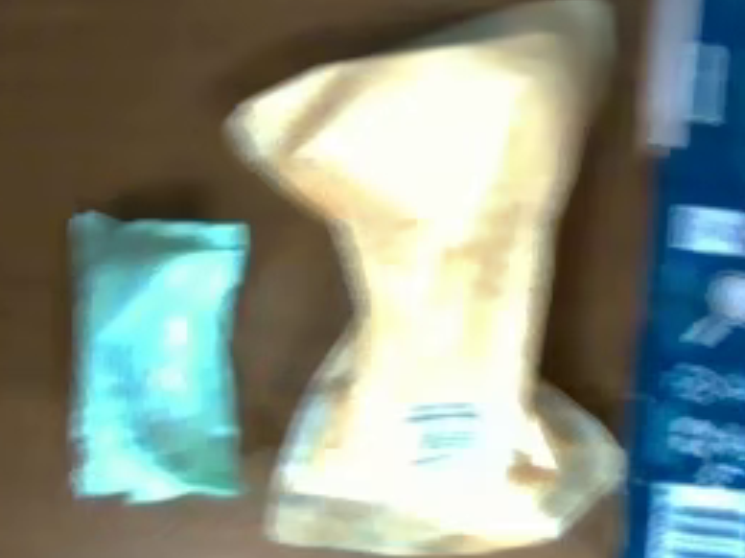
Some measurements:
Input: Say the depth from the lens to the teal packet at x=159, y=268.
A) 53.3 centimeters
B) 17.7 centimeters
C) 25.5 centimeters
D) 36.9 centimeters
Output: D
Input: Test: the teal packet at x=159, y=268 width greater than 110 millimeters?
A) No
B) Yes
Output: A
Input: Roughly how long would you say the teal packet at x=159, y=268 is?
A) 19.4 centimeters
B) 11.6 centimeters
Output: B
